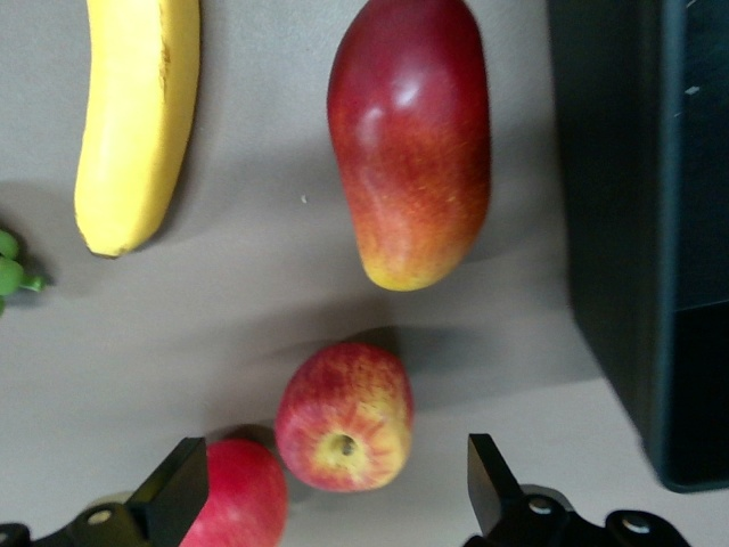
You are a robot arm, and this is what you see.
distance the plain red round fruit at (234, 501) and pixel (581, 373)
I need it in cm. 21.1 centimetres
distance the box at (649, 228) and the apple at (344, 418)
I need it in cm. 14.2 centimetres
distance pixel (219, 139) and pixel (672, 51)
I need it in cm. 17.9 centimetres
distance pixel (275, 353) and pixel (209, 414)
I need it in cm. 6.6 centimetres
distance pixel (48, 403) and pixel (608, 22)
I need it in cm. 35.1 centimetres
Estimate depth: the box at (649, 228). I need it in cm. 12.9 centimetres
